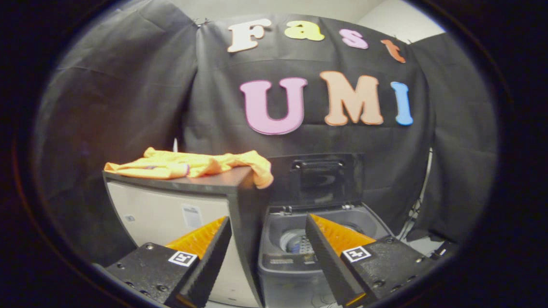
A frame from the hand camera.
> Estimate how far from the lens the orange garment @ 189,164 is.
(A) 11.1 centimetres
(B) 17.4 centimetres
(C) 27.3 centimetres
(C)
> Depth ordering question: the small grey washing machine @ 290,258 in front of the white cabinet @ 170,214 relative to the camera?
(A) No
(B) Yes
(A)
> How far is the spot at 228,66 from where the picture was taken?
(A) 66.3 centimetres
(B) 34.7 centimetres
(A)
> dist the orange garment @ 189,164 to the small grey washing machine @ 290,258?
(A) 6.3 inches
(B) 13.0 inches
(B)
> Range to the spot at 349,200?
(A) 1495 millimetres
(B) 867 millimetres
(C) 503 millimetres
(C)
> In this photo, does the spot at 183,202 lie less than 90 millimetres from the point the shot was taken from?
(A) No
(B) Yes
(A)
